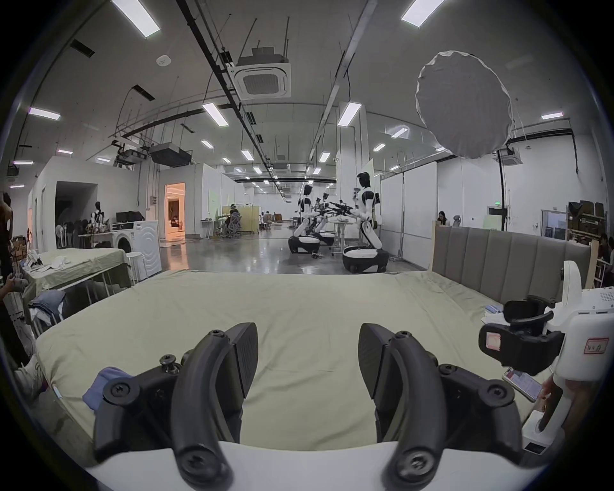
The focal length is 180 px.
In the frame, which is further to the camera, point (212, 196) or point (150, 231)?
point (212, 196)

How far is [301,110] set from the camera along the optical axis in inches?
228.77

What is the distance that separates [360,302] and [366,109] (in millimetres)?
7708

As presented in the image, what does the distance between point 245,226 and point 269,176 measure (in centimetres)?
288.7

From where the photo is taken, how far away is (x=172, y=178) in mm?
5973

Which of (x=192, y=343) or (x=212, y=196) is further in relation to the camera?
(x=212, y=196)

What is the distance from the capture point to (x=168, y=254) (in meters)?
3.87

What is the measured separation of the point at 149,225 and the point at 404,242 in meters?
4.46

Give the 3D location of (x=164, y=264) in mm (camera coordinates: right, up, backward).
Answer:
(-2917, -378, -2975)

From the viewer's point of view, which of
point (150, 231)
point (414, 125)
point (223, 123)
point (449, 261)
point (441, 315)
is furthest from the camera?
point (414, 125)

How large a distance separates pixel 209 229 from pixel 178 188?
2.37 metres

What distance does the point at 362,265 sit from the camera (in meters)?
2.61

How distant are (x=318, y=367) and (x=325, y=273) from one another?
7.717 feet

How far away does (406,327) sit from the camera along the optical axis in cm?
52.2

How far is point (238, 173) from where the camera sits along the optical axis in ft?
27.22

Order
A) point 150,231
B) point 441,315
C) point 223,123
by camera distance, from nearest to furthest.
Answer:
point 441,315
point 150,231
point 223,123

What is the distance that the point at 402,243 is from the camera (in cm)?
336.0

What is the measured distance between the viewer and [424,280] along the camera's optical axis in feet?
3.14

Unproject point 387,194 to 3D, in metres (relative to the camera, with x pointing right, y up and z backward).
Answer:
(1.883, 1.218, -3.920)

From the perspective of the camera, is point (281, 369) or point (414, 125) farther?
point (414, 125)

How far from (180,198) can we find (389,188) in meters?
7.90

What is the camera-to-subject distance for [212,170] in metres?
6.88

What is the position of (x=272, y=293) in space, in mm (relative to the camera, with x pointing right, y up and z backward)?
(-161, -222, -825)
